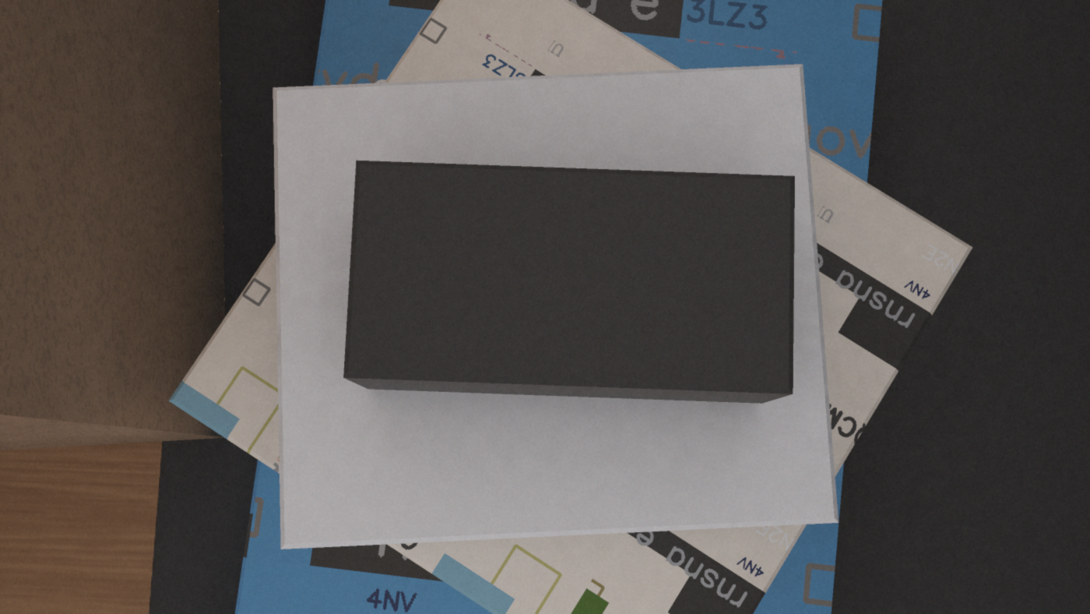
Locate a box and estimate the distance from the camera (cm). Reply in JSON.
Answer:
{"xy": [571, 282], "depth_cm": 16.8}

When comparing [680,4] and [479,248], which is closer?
[479,248]

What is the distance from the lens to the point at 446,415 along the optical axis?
0.191m

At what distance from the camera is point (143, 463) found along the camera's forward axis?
11.83 inches

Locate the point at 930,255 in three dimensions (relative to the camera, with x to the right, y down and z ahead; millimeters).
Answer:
(72, -10, 225)

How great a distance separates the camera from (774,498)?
18.9 centimetres

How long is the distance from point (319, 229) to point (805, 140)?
0.264 feet

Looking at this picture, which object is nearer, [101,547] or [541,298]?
[541,298]

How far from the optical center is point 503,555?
217 mm

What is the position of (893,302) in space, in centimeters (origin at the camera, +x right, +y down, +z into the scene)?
(6.5, -0.1, 22.3)

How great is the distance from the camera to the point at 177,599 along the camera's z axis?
0.296 meters

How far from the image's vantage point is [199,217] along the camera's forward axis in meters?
0.287

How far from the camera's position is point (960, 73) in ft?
1.032

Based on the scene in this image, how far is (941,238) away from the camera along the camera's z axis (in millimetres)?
225

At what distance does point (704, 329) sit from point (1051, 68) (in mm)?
195

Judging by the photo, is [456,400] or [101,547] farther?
[101,547]

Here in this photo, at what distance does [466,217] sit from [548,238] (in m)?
0.012

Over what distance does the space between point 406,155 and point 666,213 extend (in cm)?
5.0
